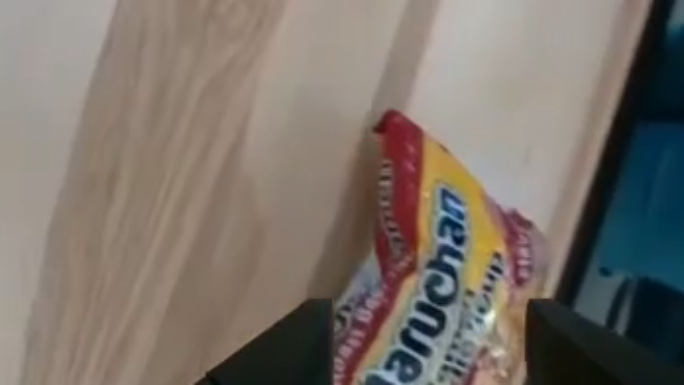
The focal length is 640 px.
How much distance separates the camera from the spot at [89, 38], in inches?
roughly 6.6 inches
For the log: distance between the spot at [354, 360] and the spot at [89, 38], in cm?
roughly 11.3 centimetres
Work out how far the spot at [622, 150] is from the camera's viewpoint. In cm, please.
roughly 32.4 centimetres
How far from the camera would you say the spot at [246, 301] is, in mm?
roughly 209 millimetres
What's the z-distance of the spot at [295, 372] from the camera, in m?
roughly 0.076 metres
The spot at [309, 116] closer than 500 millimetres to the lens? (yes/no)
yes
